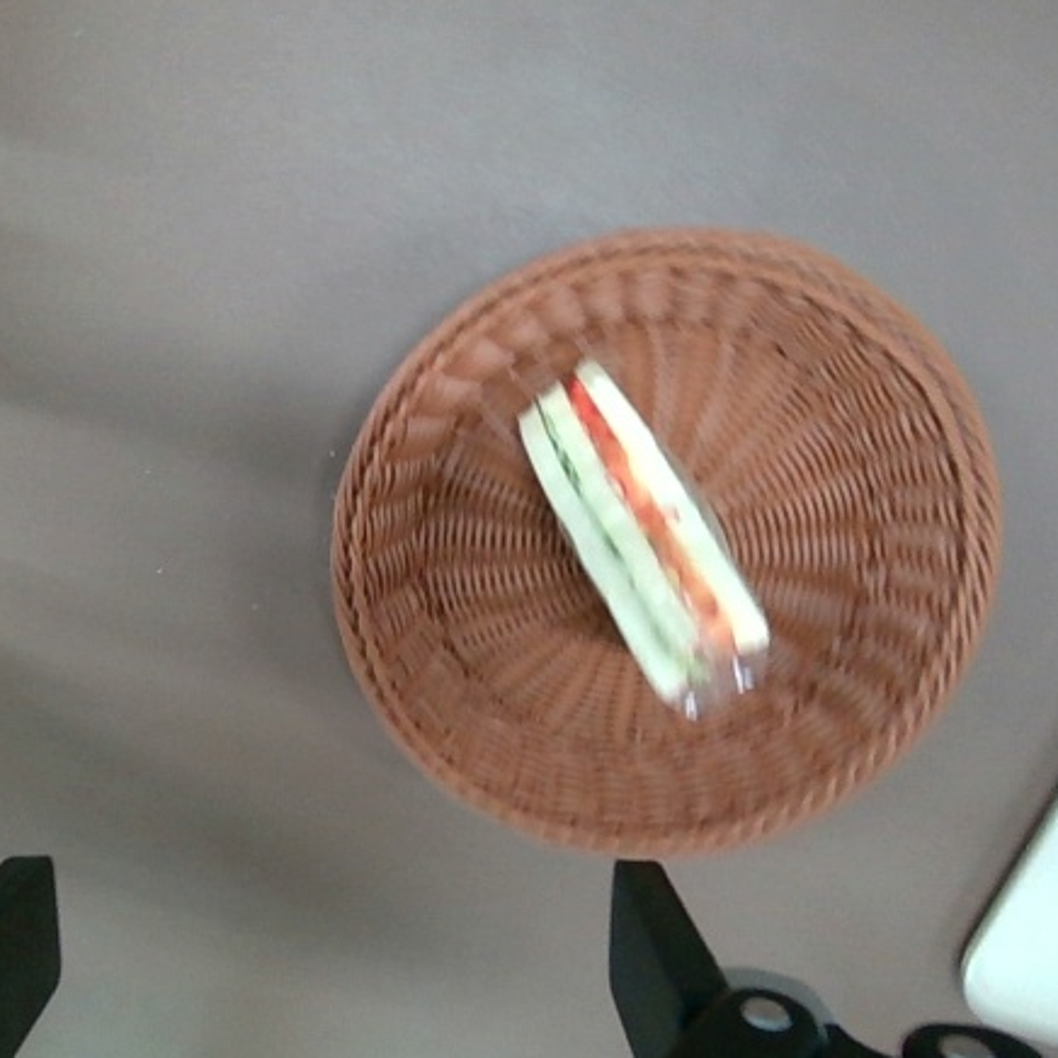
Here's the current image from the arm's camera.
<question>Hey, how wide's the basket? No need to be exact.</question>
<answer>29 cm</answer>
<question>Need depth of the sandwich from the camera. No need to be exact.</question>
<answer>38 cm</answer>
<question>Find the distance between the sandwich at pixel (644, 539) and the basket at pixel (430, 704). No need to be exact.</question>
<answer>15 cm</answer>
